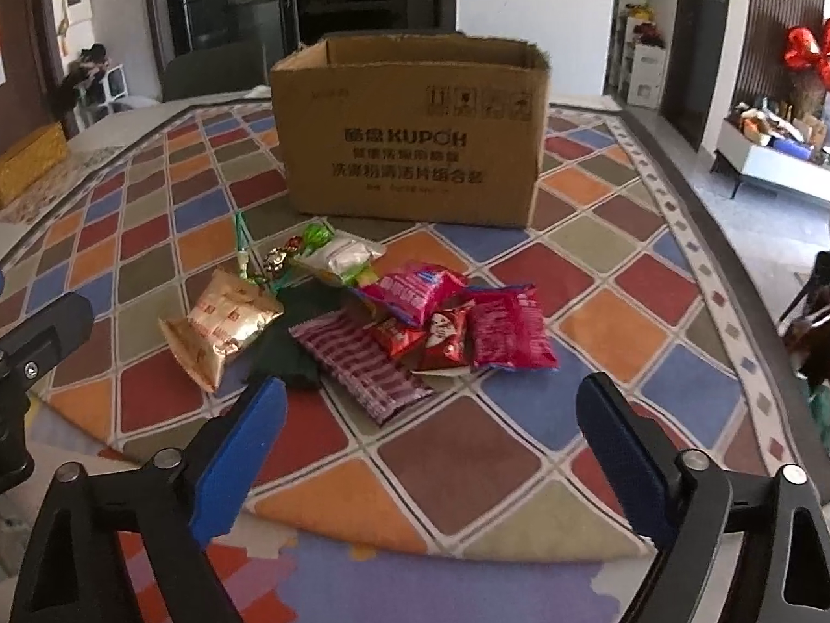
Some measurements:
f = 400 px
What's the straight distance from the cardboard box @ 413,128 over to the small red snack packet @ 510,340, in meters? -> ~0.179 meters
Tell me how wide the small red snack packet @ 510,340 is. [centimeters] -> ~4.7 centimeters
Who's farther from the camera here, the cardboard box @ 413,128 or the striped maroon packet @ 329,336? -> The cardboard box
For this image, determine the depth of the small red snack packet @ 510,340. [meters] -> ~0.244 meters
